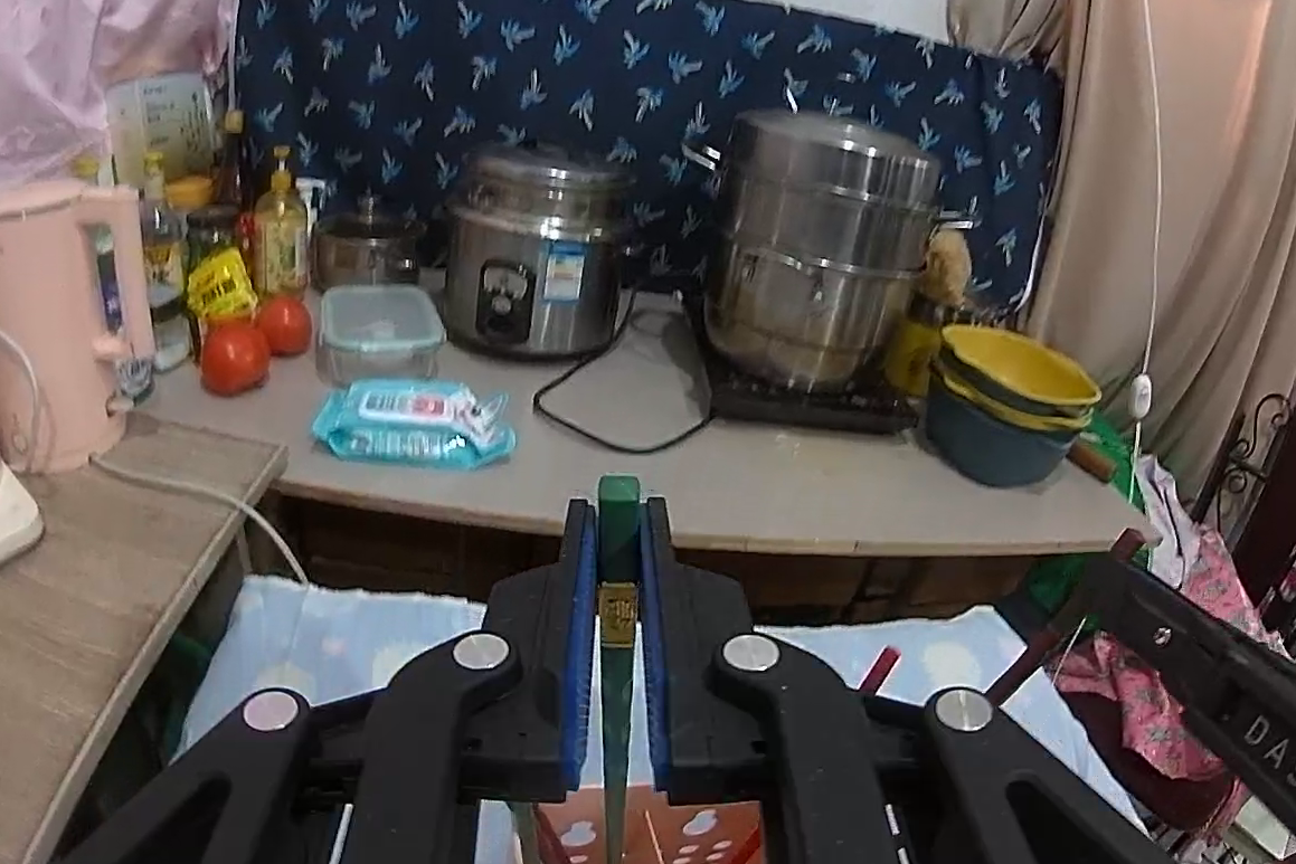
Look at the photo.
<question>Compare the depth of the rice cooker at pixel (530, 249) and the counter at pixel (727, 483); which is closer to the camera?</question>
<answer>the counter</answer>
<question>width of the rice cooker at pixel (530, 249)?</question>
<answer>22.3 centimeters</answer>
